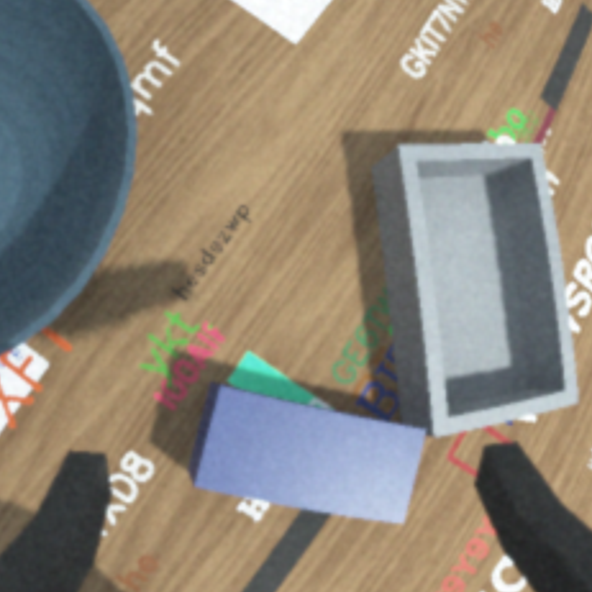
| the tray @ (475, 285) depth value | 26.7 cm |
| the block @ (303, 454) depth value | 21.7 cm |
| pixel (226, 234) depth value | 24.6 cm |
